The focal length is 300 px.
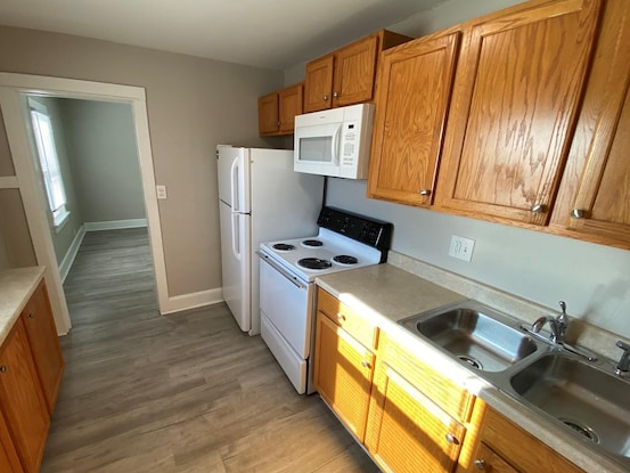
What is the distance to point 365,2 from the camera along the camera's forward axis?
5.60 feet

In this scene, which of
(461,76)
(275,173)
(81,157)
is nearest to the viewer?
(461,76)

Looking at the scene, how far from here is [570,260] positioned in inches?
51.5

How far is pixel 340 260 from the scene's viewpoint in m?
2.12

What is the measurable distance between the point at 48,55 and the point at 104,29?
1.62 ft

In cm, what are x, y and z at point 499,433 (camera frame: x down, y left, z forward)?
(64, -59, 98)

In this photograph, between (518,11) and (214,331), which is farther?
(214,331)

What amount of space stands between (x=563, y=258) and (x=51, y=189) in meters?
5.22

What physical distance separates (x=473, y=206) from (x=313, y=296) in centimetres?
100

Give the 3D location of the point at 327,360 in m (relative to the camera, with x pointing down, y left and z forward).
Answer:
(0.77, -0.07, 1.82)

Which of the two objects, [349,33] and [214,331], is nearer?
[349,33]

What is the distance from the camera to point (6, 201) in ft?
6.99

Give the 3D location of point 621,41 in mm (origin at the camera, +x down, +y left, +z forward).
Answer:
(-539, -846, 910)

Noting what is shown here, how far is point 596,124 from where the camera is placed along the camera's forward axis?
0.97 metres

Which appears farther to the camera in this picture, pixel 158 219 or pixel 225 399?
pixel 158 219

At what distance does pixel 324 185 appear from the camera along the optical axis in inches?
105

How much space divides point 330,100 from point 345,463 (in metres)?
2.16

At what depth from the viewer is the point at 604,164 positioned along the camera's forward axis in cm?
96

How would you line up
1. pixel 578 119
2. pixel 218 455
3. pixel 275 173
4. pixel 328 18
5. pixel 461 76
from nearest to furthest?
1. pixel 578 119
2. pixel 461 76
3. pixel 218 455
4. pixel 328 18
5. pixel 275 173

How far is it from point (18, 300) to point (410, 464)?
2068 mm

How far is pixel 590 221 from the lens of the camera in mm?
985

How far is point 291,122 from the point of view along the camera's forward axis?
2.51 m

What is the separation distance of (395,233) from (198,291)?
2.20 meters
